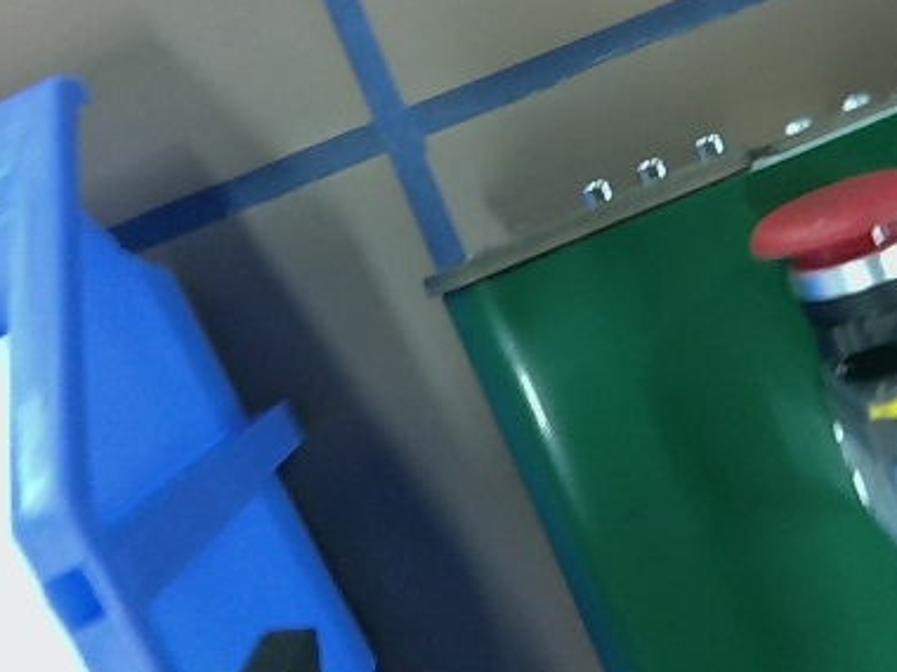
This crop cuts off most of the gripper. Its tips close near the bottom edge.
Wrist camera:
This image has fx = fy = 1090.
Query: Robot, how far forward along the gripper's pointing direction is the red-capped button at (850,218) from your fingertips? Use a full sentence.
Result: The axial distance from the jaws to the red-capped button at (850,218) is 8.4 cm.
Query: lateral delta fingertips to the red-capped button at (850,218)
Use a full sentence.
Result: The lateral move that lines the hand up with the red-capped button at (850,218) is 5.0 cm right.
Query: image from the wrist: is it up or down to get on the red-capped button at (850,218)
Use a full sentence.
Result: In the camera picture, the vertical way to aim at the red-capped button at (850,218) is up.
